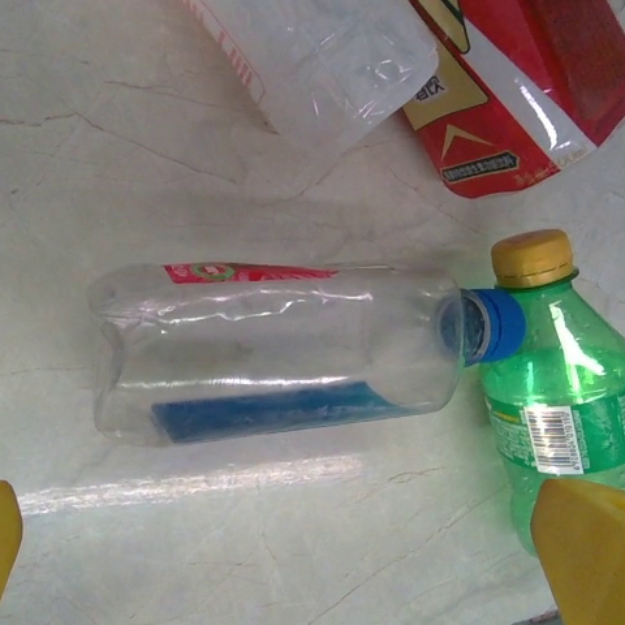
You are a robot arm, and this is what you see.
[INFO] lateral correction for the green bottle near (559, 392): right
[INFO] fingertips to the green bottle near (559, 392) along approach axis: 99 mm
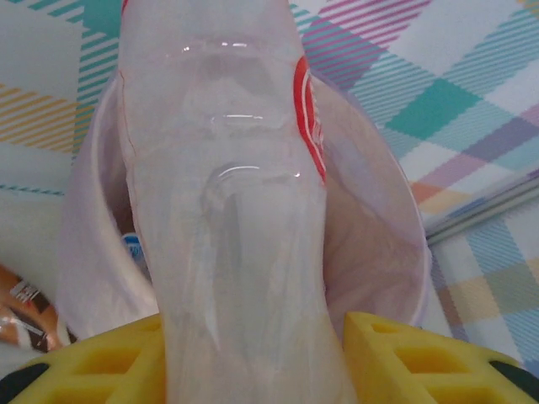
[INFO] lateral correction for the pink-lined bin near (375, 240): right
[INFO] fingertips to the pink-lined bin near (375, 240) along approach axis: 196 mm
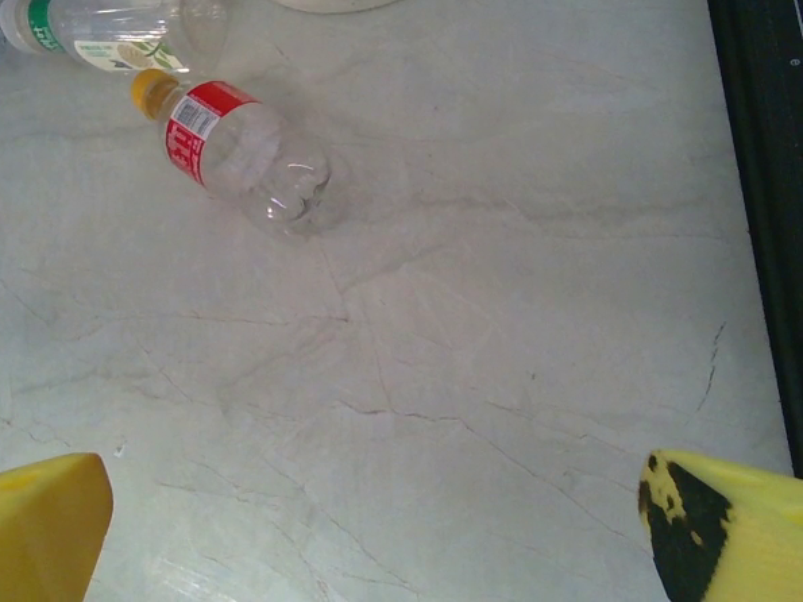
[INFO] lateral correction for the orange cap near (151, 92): left
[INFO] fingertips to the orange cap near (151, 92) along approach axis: 283 mm
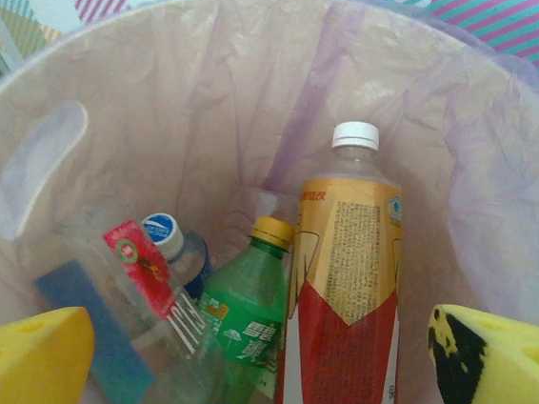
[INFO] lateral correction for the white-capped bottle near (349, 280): right
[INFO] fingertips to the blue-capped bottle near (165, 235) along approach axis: 159 mm
